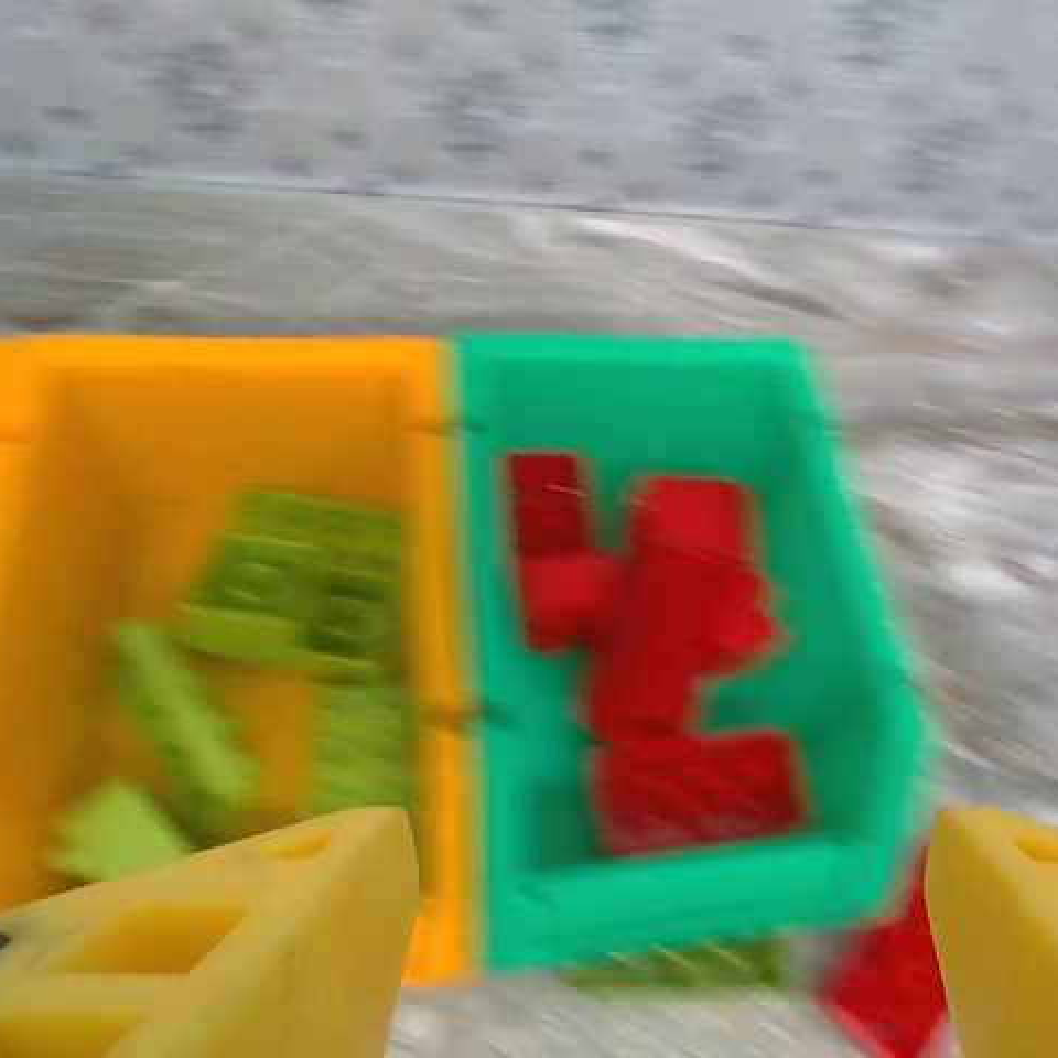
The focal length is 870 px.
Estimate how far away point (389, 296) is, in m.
0.38
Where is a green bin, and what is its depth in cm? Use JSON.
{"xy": [671, 904], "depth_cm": 23.7}
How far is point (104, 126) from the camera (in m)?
0.38
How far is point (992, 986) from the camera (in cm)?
7.6
